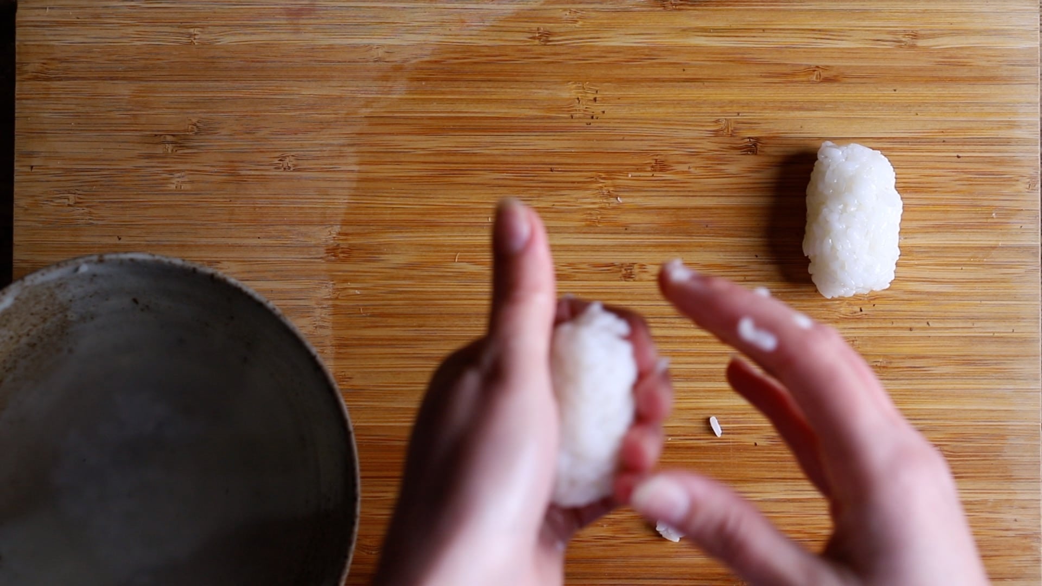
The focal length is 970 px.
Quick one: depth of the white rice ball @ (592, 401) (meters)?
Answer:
0.273
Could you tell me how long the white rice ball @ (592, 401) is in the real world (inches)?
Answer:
2.2
